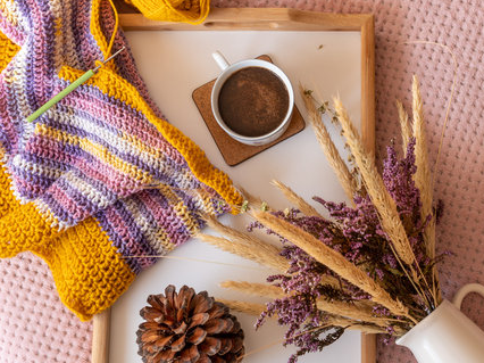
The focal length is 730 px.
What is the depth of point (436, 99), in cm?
87.8
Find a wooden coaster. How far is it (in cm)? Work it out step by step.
Location: (225, 140)
Opposite edges: (194, 102), (290, 137)
Apparent size = sqrt((290 - 194)**2 + (137 - 102)**2) = 102 px
Real size ~ 11.5 cm
Distance = focal length * real size / apparent size = 730 * 11.5 / 102 = 82.3 cm
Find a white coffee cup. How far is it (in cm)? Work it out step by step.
Location: (223, 80)
Opposite edges: (218, 51), (276, 139)
Apparent size = sqrt((276 - 218)**2 + (139 - 51)**2) = 105 px
Real size ~ 11.5 cm
Distance = focal length * real size / apparent size = 730 * 11.5 / 105 = 80.0 cm
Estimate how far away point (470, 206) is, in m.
0.857
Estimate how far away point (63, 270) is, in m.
0.816
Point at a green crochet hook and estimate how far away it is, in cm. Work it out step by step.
Location: (68, 89)
Opposite edges: (27, 121), (123, 48)
Apparent size = sqrt((123 - 27)**2 + (121 - 48)**2) = 121 px
Real size ~ 13.1 cm
Distance = focal length * real size / apparent size = 730 * 13.1 / 121 = 79.0 cm
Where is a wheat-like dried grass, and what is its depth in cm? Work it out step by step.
Location: (423, 166)
Opposite edges: (414, 75), (432, 257)
Apparent size = sqrt((432 - 414)**2 + (257 - 75)**2) = 183 px
Real size ~ 18.9 cm
Distance = focal length * real size / apparent size = 730 * 18.9 / 183 = 75.4 cm
